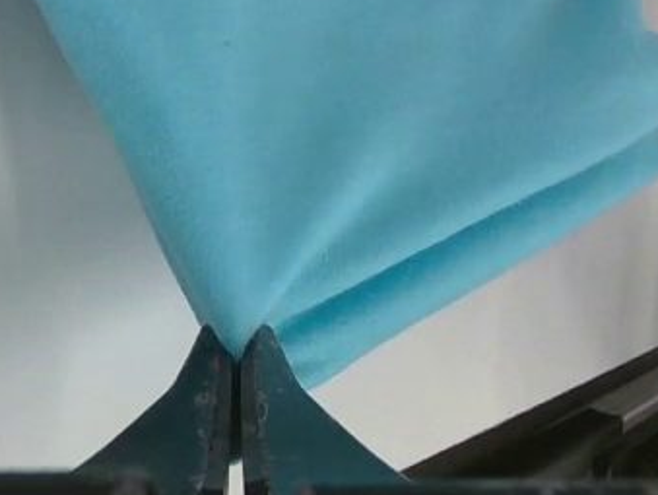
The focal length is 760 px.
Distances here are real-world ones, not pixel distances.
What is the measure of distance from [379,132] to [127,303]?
0.259 feet

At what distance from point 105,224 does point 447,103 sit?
0.10m

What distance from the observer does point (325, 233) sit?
167 mm

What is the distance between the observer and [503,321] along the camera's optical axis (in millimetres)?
343

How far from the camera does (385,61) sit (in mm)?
200

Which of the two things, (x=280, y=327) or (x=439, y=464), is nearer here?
(x=280, y=327)

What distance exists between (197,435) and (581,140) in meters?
0.17

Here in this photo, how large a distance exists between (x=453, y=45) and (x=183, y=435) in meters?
0.16

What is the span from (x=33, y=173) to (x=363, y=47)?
8.8 centimetres

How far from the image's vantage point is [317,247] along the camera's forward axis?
0.16m

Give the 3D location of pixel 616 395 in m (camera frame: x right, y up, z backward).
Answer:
(0.159, -0.083, -0.444)

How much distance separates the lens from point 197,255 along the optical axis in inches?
5.30

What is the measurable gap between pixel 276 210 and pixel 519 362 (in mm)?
232

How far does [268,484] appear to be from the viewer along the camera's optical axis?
2.89 inches

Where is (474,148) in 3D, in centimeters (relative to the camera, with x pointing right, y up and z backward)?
(3.8, 2.6, -20.7)

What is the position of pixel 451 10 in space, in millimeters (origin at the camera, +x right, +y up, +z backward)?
(34, 67, -221)

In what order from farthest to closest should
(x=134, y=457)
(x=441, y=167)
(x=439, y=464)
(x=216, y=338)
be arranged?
(x=439, y=464) > (x=441, y=167) > (x=216, y=338) > (x=134, y=457)

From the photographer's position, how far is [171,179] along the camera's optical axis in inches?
5.40

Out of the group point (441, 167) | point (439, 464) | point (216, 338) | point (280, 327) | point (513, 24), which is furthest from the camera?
point (439, 464)

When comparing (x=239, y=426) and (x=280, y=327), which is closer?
(x=239, y=426)

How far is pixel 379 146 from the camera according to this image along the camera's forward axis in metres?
0.19

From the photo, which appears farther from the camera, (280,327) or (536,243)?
(536,243)

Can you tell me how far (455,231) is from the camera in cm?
19.6
